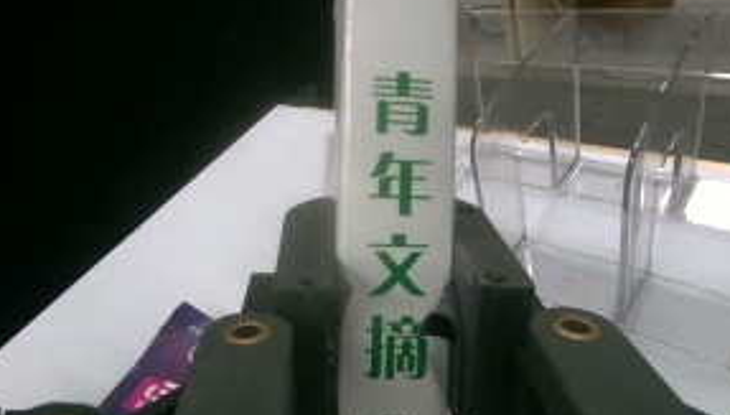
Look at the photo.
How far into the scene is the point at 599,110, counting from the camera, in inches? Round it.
I'd say 16in.
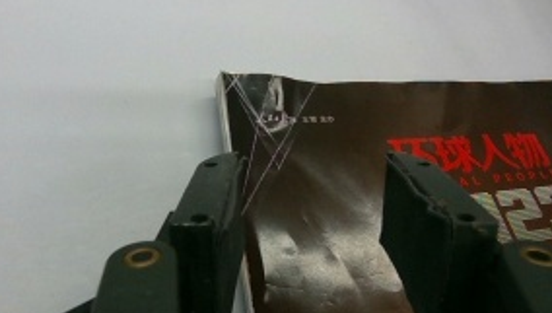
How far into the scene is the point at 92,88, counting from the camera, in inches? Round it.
I'd say 6in.
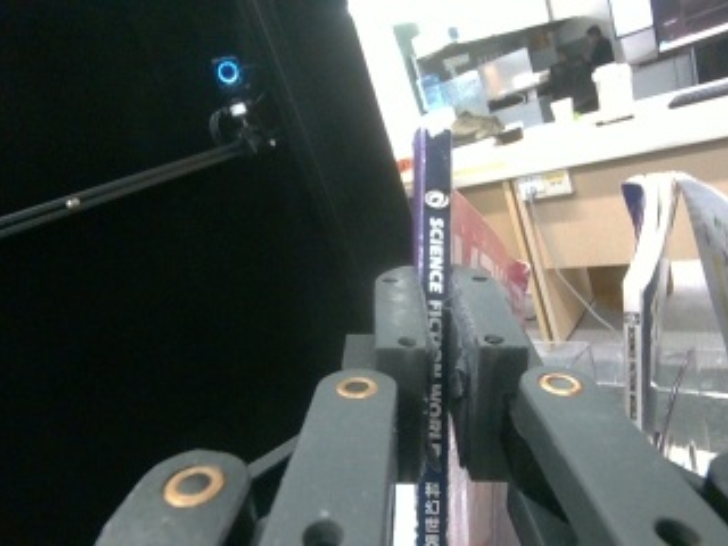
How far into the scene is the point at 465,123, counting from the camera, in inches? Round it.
I'd say 78in.
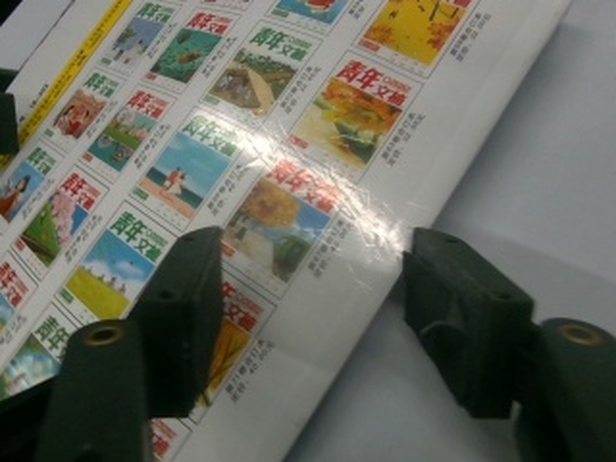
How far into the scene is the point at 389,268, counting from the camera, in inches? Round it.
I'd say 4in.
